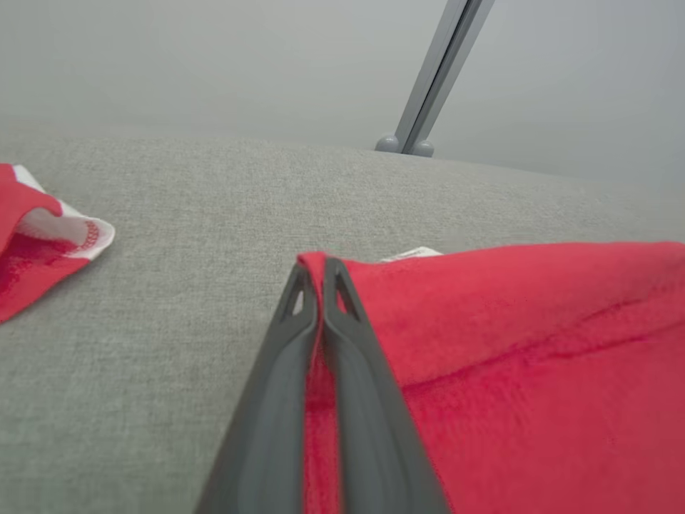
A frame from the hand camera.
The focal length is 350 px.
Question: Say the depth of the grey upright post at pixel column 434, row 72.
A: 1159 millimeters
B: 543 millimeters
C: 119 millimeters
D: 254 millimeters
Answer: B

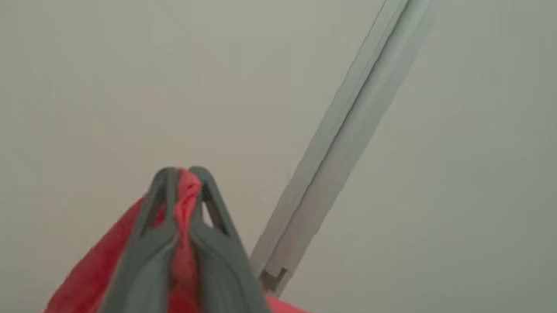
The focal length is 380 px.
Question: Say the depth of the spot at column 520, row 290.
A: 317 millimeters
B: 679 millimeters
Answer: B

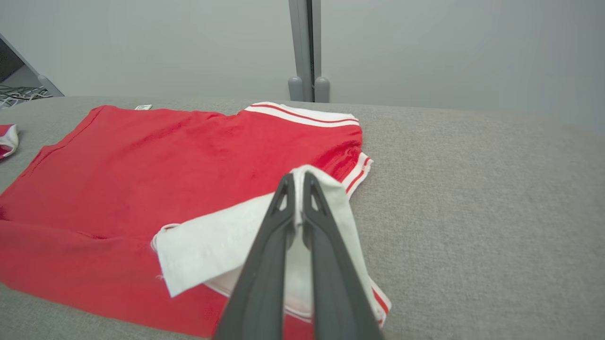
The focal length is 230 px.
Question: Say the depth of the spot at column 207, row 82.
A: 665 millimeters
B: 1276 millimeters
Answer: A

